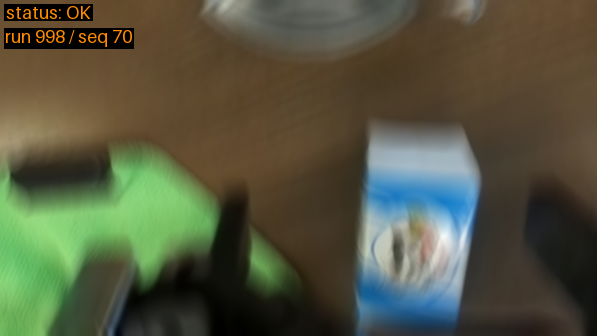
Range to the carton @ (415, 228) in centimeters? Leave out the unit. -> 19.7
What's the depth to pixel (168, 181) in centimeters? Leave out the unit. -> 24.6
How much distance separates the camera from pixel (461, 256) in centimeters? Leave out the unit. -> 19.9
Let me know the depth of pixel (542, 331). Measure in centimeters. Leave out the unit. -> 9.5
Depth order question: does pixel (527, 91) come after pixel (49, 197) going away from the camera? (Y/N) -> N
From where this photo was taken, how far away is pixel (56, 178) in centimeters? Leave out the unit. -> 24.3
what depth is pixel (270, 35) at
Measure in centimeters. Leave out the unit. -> 18.4
